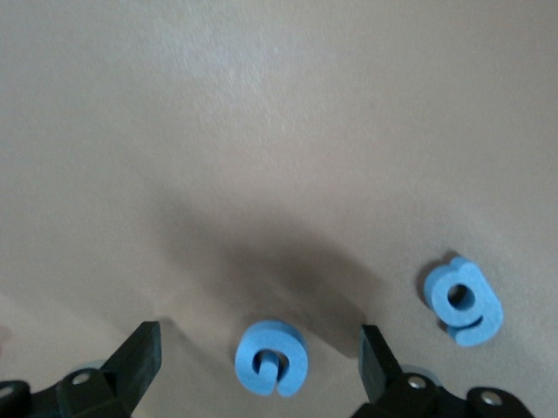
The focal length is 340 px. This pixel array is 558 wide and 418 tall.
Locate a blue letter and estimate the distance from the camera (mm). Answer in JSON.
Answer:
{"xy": [271, 357], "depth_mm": 149}

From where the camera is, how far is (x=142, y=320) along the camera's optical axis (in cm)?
15.4

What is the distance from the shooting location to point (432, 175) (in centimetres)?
13.8

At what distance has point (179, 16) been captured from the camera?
0.135 meters

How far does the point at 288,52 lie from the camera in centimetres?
13.4

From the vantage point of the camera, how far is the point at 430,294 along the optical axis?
0.138 metres

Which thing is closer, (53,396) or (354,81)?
(53,396)

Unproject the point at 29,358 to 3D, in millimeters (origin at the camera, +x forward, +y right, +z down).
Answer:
(160, -120, 70)

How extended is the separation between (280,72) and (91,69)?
0.079m

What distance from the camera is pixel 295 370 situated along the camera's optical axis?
0.475ft

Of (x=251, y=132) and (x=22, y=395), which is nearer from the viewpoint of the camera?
(x=22, y=395)

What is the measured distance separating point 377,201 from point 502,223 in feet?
0.173

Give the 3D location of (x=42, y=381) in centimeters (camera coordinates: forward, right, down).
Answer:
(16.1, -11.5, 8.2)

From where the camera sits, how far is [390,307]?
0.480 feet

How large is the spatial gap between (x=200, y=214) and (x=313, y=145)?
5.6 cm

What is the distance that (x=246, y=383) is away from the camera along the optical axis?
0.146 m

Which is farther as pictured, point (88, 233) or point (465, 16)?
point (88, 233)

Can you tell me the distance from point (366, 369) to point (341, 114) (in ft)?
0.340
